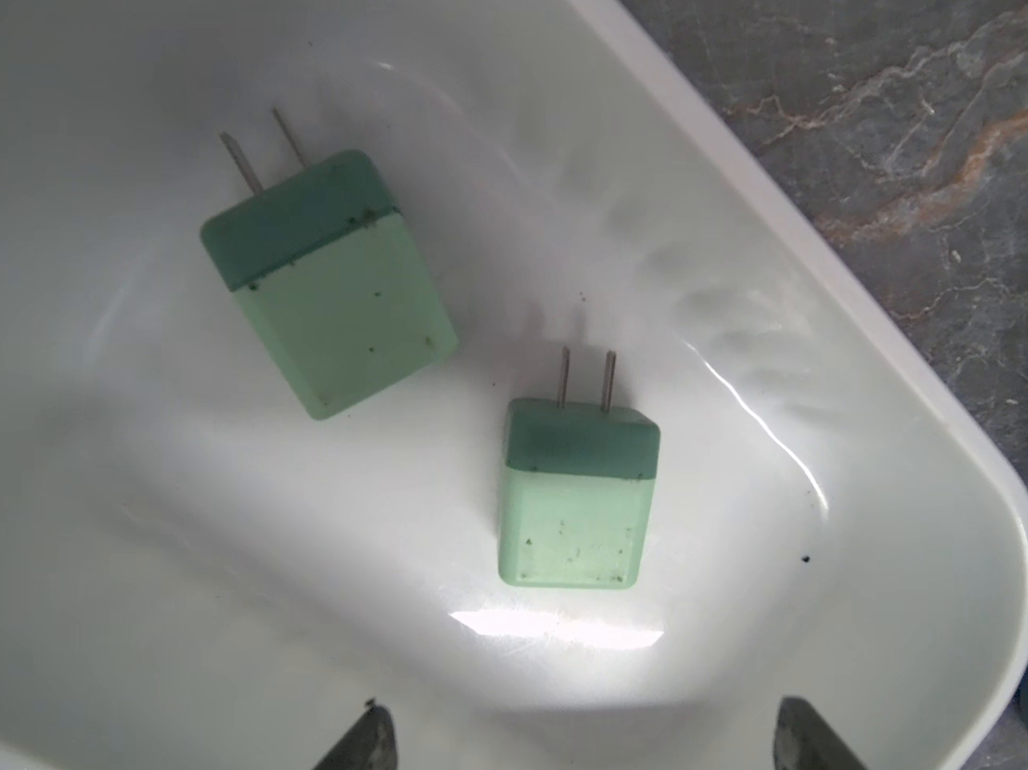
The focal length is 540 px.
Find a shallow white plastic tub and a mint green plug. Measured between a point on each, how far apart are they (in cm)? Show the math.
Shallow white plastic tub: pixel (125, 575), depth ≈ 13.1 cm
Mint green plug: pixel (311, 250), depth ≈ 11.9 cm
Difference across the image ≈ 8.7 cm
Depth difference = 13.1 - 11.9 = 1.2 cm
Straight-line distance = √(difference across the image² + depth difference²) = √(8.7² + 1.2²) = 8.8 cm
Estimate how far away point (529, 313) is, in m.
0.156
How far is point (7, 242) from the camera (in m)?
0.132
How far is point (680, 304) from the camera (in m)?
0.157
